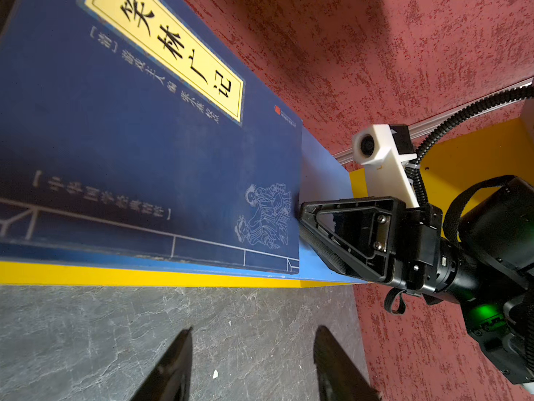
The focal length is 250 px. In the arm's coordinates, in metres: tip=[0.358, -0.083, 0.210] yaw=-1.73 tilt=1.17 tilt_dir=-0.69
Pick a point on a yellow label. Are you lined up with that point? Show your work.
Yellow label: pixel (123, 3)
Spot straight below the gripper: (67, 337)
Offset right in the picture ≈ -0.069 m (as if seen from straight overhead; perspective puts the point's pixel right of the landing spot)
Offset up in the picture ≈ 0.139 m
Picture right, in the arm's axes = (cos(yaw), sin(yaw)) = (cos(-1.73), sin(-1.73)) = (-0.159, -0.987)
Picture up, in the arm's axes = (-sin(yaw), cos(yaw)) = (0.987, -0.159)
Move = offset right · picture right + offset up · picture up = -0.069 · (-0.159, -0.987) + 0.139 · (0.987, -0.159) = (0.148, 0.046) m
Goal = tip + move = (0.358, -0.083) + (0.148, 0.046) = (0.506, -0.037) m
Distance to move = √(0.148² + 0.046²) = 0.155 m
Lined up (within 0.02 m)? 0.155 ≥ 0.02, so no
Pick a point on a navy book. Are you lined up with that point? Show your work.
Navy book: pixel (114, 140)
Spot straight below the gripper: (67, 337)
Offset right in the picture ≈ -0.054 m (as if seen from straight overhead; perspective puts the point's pixel right of the landing spot)
Offset up in the picture ≈ 0.074 m
Picture right, in the arm's axes = (cos(yaw), sin(yaw)) = (cos(-1.73), sin(-1.73)) = (-0.159, -0.987)
Picture up, in the arm's axes = (-sin(yaw), cos(yaw)) = (0.987, -0.159)
Move = offset right · picture right + offset up · picture up = -0.054 · (-0.159, -0.987) + 0.074 · (0.987, -0.159) = (0.082, 0.042) m
Goal = tip + move = (0.358, -0.083) + (0.082, 0.042) = (0.440, -0.041) m
Distance to move = √(0.082² + 0.042²) = 0.092 m
Lined up (within 0.02 m)? 0.092 ≥ 0.02, so no
